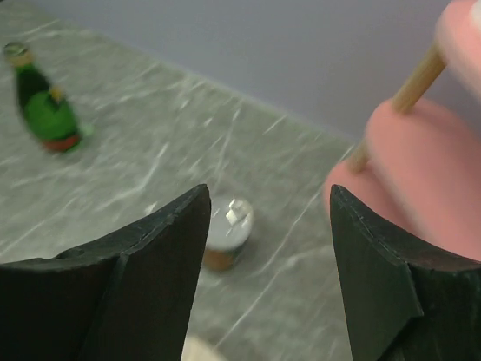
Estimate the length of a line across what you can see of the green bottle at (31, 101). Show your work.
Real size ≈ 6.0 cm
Edge pixels: (19, 110), (54, 86)
Apparent size = √((54 - 19)² + (110 - 86)²) = 42 px
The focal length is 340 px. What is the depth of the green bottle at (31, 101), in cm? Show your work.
Distance = focal length × real size / apparent size = 340 × 6.0 / 42 = 48.6 cm
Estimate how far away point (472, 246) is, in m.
0.387
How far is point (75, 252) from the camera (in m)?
0.077
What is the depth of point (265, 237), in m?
0.540
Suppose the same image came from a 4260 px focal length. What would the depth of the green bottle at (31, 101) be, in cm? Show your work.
Distance = focal length × real size / apparent size = 4260 × 6.0 / 42 = 608.6 cm
